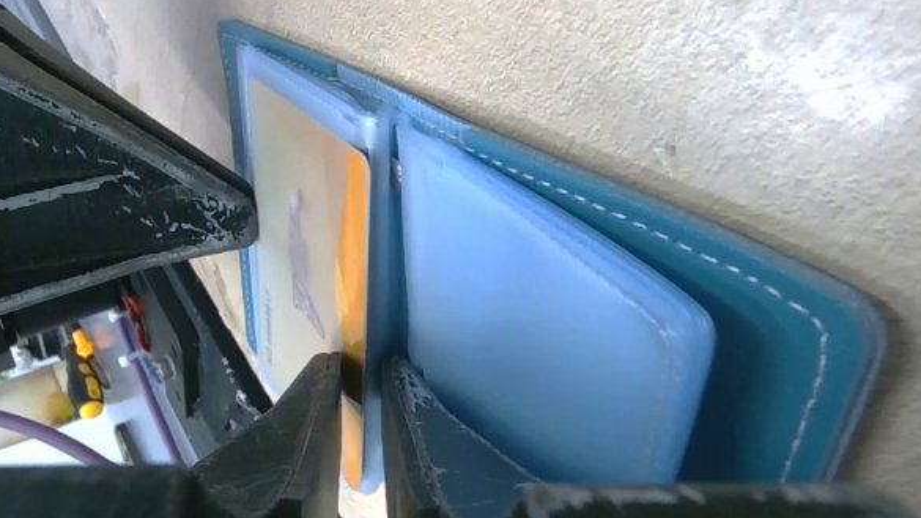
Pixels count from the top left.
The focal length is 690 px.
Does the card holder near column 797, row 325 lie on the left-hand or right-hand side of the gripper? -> right
